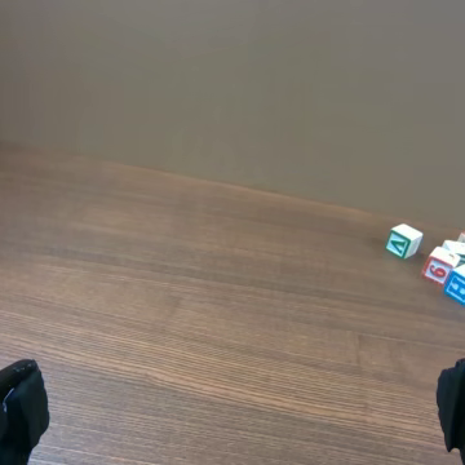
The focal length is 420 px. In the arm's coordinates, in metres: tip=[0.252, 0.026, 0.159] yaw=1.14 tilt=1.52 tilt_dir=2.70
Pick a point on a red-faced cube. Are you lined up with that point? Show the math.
Red-faced cube: at (442, 262)
Where the gripper would land, going straight down: below the picture
Gap right in the picture ≈ 0.246 m
Gap up in the picture ≈ 0.330 m
Picture right, in the arm's axes = (cos(yaw), sin(yaw)) = (cos(1.14), sin(1.14)) = (0.418, 0.909)
Picture up, in the arm's axes = (-sin(yaw), cos(yaw)) = (-0.909, 0.418)
Move = gap right × picture right + gap up × picture up = 0.246 × (0.418, 0.909) + 0.330 × (-0.909, 0.418) = (-0.197, 0.362) m
Target = tip + move = (0.252, 0.026) + (-0.197, 0.362) = (0.055, 0.388) m
Distance to move = √((-0.197)² + 0.362²) = 0.412 m
Lined up (within 0.02 m)? 0.412 ≥ 0.02, so no
